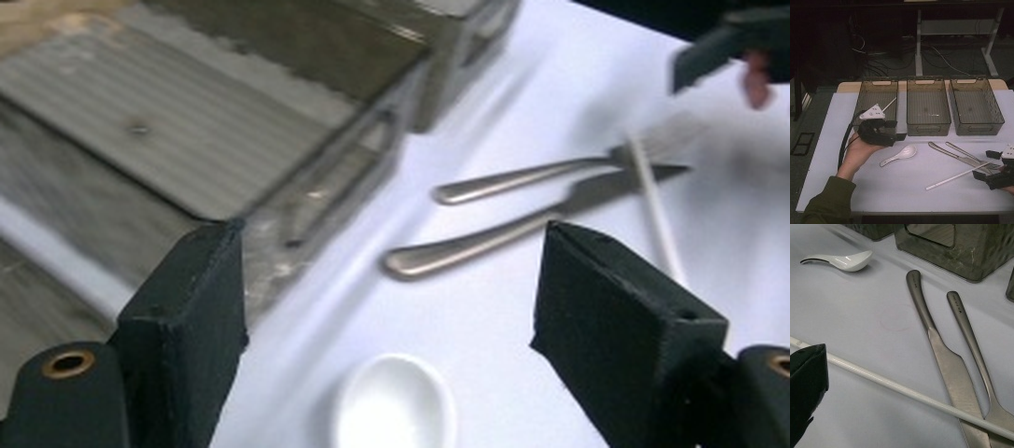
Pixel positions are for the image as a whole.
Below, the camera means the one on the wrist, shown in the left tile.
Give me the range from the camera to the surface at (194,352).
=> Looks like 70 mm.
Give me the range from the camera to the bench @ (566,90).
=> Looks like 403 mm.
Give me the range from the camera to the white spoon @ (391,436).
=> Looks like 205 mm.
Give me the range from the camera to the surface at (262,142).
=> Looks like 301 mm.
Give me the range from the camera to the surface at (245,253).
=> Looks like 176 mm.
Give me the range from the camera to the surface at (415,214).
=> Looks like 288 mm.
